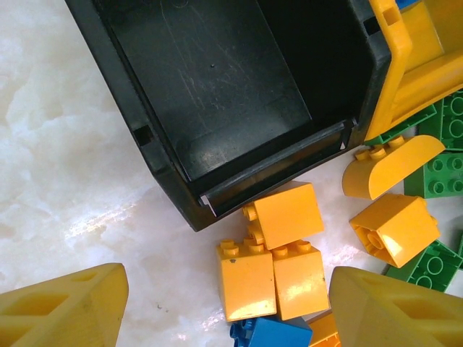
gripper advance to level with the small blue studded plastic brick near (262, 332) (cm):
5
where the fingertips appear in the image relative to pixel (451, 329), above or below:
above
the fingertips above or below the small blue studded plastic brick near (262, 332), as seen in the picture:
above
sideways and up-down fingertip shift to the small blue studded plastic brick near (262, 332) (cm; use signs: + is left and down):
(-2, +9)
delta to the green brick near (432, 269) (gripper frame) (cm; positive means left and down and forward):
(-15, +8, +9)
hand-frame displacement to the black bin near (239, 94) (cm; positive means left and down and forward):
(-1, -4, +13)
